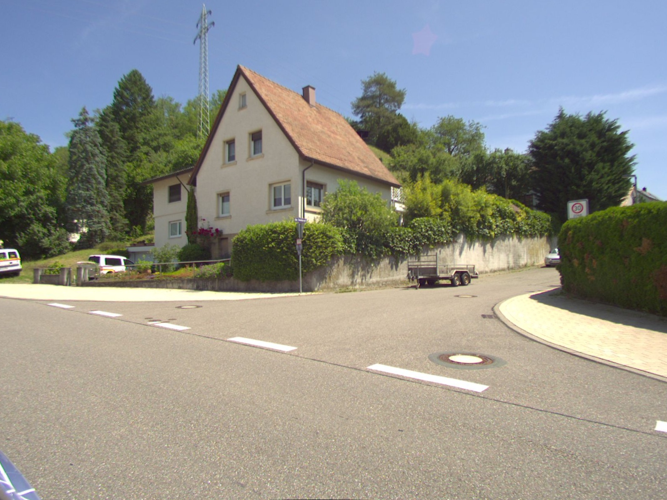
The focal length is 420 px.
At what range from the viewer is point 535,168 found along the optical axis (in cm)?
3838

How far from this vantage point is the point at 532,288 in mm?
16933

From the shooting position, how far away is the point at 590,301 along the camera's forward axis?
36.2 feet

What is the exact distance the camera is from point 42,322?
9.46 metres

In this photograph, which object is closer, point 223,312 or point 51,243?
point 223,312

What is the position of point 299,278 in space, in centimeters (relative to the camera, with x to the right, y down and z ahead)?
(-137, 110, 1670)

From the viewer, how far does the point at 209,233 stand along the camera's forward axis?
22615 millimetres

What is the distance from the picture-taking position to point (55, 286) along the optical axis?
20706 mm

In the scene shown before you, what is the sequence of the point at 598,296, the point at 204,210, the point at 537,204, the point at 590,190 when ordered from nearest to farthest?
the point at 598,296
the point at 204,210
the point at 590,190
the point at 537,204

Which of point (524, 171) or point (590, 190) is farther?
point (524, 171)

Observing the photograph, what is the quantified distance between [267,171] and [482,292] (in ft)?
36.9

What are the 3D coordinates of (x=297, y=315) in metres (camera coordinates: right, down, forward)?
(-0.90, 1.59, 10.36)

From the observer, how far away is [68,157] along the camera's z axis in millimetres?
36559

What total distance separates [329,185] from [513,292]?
9866 millimetres

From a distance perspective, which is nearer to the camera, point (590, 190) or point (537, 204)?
point (590, 190)

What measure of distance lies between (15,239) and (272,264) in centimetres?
3185

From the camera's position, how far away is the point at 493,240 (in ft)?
86.1

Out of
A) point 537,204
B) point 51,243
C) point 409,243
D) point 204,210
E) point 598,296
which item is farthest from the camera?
point 537,204

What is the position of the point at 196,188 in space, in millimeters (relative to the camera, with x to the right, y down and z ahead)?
(-7985, -3501, 23949)

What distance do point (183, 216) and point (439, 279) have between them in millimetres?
19227

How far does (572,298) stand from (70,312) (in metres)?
13.9

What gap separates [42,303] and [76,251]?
27286 mm

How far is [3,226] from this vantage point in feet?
119
